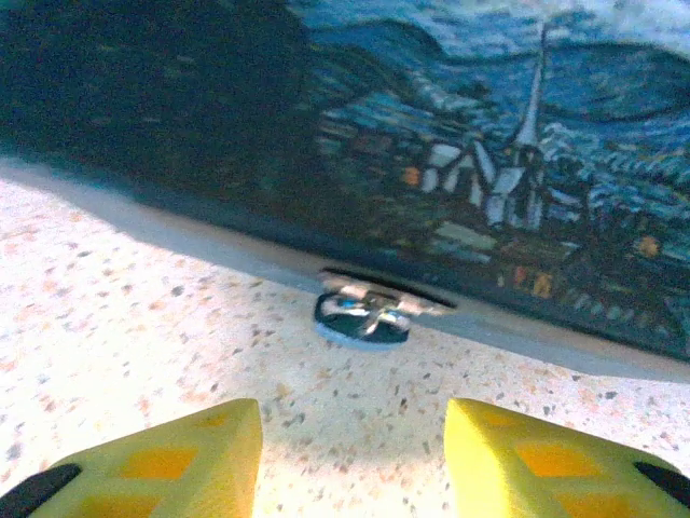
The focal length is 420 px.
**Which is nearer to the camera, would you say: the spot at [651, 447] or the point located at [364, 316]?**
The point located at [364, 316], by the look of it.

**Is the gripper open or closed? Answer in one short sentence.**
The gripper is open.

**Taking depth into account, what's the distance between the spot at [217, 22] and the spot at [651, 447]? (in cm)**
Close to 16.0 cm.

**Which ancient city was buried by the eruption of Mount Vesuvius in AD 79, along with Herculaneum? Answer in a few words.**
Pompeii, in Italy

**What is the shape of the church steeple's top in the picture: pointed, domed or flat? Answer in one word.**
Pointed

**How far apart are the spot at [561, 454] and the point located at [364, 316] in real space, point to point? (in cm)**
Roughly 4.4 cm in a straight line.

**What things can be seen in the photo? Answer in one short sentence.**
A dark blue painted picture of a village, a small shiny metal and dark object, a speckled surface and two yellow gripper fingers are in view.

